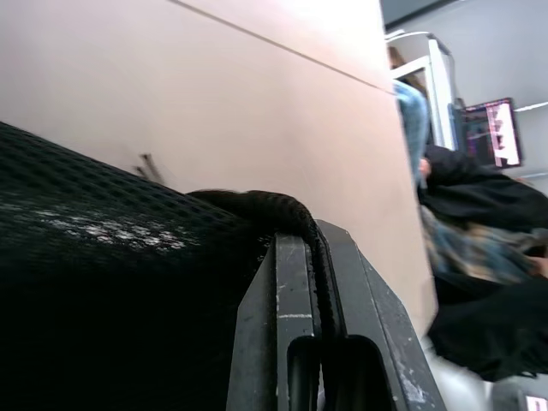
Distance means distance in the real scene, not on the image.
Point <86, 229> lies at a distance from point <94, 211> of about 0.005 m.
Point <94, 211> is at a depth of 0.083 m.
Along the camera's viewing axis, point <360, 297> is 0.060 m out.
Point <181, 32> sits 0.203 m from the camera.
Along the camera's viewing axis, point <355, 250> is 0.072 m out.
